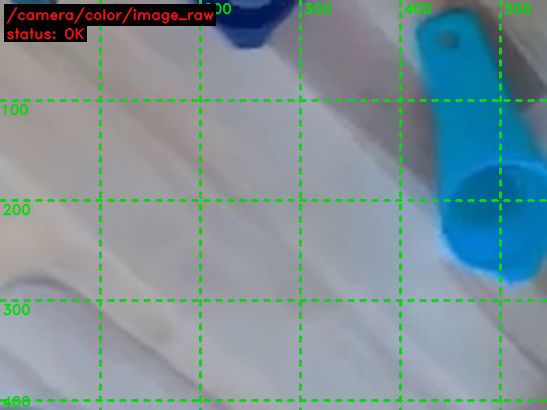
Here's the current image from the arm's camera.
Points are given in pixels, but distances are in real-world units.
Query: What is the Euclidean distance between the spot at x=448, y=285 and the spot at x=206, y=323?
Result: It comes to 135 mm.
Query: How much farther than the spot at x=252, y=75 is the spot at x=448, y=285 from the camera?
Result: Close to 81 mm.
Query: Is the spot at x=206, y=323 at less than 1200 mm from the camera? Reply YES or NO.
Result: YES
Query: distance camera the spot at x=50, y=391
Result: It's roughly 528 mm from the lens.
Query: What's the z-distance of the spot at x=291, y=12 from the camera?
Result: Looks like 423 mm.
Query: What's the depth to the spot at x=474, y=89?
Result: Roughly 434 mm from the viewpoint.
